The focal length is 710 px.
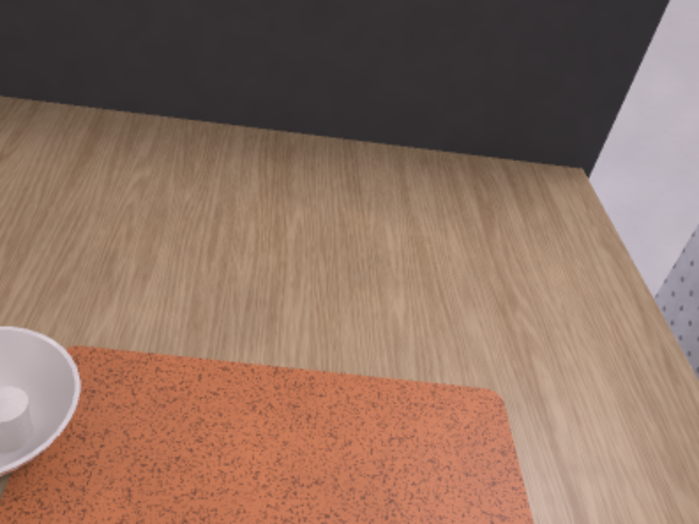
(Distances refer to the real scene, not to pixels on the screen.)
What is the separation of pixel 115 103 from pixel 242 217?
0.214m

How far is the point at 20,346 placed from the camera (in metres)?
0.446

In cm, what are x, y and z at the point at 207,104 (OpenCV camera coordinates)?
(-14.6, -16.2, 72.4)

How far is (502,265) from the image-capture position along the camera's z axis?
636 mm

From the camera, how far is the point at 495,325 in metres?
0.574

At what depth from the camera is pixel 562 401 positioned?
525 millimetres

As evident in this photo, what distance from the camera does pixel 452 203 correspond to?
0.698 m

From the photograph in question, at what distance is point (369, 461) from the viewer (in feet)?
1.494

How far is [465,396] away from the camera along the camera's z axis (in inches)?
20.11

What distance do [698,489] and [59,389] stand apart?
1.369 ft

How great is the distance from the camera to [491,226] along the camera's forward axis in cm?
67.9

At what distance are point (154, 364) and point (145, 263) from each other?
0.105 m

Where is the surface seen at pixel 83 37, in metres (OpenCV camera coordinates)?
(-0.256, -0.216, 0.672)

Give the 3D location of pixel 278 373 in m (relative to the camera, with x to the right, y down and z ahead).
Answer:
(-0.050, 0.077, 0.496)

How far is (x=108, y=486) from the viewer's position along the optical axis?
410 millimetres

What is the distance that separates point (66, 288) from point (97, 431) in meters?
0.133

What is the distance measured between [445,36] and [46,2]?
37.9 centimetres
